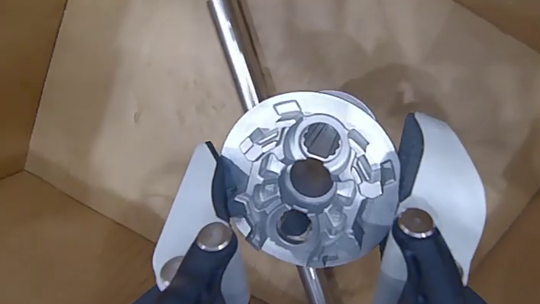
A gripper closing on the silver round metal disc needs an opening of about 4.6 centimetres.
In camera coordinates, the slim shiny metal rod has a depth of 18.9 centimetres.
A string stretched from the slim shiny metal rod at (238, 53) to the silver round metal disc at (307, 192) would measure 10.8 centimetres.
